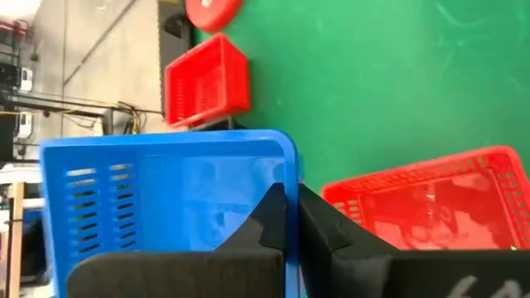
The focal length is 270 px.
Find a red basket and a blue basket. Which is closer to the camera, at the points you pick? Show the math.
Red basket: pixel (207, 75), depth ≈ 46.9 cm
Blue basket: pixel (142, 190), depth ≈ 20.0 cm
Depths: 20.0 < 46.9
Closer to the camera: blue basket
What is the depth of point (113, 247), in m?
0.188
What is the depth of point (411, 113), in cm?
27.0
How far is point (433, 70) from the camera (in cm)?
26.0
